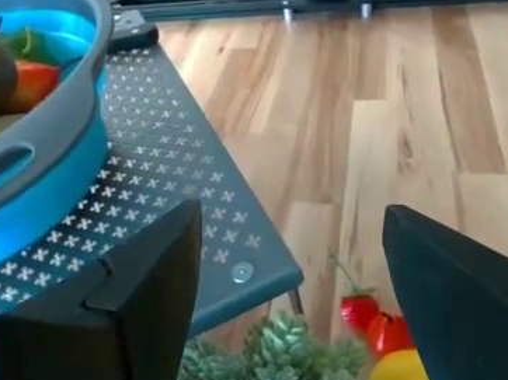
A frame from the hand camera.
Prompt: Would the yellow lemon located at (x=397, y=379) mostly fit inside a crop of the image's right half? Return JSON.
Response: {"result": "yes"}

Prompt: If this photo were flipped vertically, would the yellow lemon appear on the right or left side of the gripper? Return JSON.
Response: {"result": "right"}

